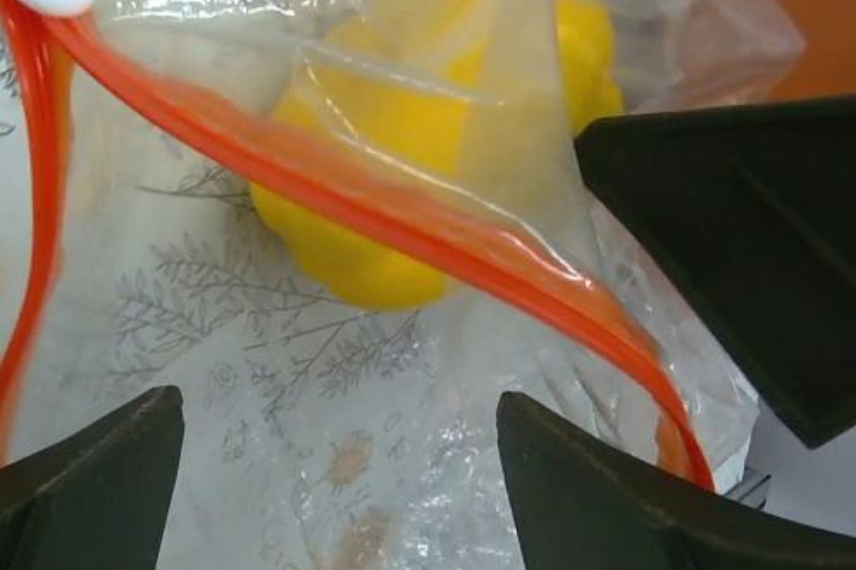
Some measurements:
Determine whether the gripper is lined up with the yellow pepper to a tolerance of 2 cm. Reply YES or NO. Answer: NO
Report the distance the yellow pepper lies ahead of the fingertips along the gripper's heading. In cm, please. Answer: 4.9 cm
